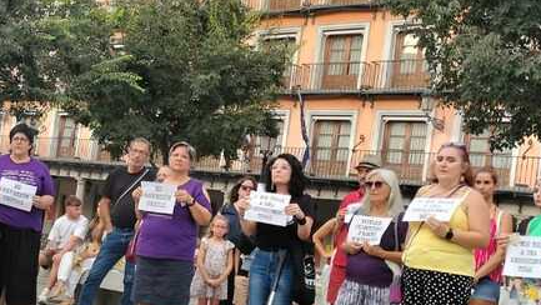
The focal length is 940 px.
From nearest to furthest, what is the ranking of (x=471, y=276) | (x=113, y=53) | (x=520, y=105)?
(x=471, y=276)
(x=520, y=105)
(x=113, y=53)

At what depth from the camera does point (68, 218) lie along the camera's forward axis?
12759 millimetres

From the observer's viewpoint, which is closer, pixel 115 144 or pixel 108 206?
pixel 108 206

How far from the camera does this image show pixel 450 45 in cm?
1956

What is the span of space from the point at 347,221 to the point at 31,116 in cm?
1121

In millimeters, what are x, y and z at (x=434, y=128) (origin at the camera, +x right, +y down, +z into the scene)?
(5433, -800, 32421)

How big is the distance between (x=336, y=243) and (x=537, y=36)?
488 inches

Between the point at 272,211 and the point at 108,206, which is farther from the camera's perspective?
the point at 108,206

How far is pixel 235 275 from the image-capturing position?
1007 cm

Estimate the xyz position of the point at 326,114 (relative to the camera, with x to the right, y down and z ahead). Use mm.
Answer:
(2075, -1424, 35888)

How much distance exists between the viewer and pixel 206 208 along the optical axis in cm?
751

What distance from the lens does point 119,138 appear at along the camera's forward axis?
81.8 feet

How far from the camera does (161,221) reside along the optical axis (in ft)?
24.6

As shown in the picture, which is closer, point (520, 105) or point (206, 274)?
point (206, 274)

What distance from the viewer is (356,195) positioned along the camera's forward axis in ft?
27.6

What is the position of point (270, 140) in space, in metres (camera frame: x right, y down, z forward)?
(-0.02, -0.38, 30.88)

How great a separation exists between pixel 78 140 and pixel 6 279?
111ft

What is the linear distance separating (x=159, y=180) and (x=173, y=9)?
19035mm

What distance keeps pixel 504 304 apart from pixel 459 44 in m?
5.29

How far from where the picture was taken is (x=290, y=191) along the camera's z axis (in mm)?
7231

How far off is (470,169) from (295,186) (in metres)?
1.28

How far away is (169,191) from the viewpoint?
7.48 m

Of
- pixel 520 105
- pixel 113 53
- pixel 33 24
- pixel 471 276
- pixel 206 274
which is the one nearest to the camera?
pixel 471 276
